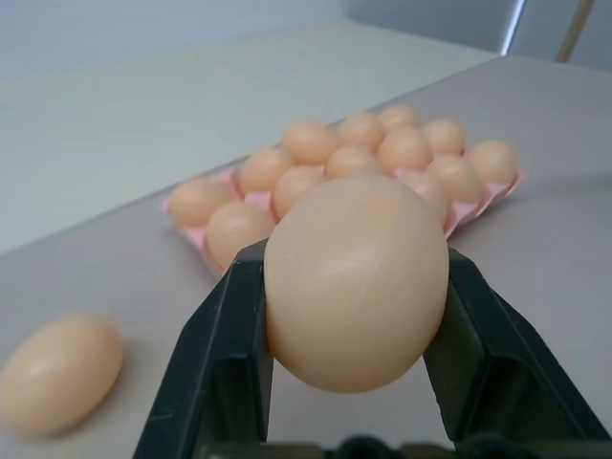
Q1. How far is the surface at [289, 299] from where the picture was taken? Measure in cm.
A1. 6.9

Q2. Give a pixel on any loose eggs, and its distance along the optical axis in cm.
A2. [354, 282], 6.6 centimeters

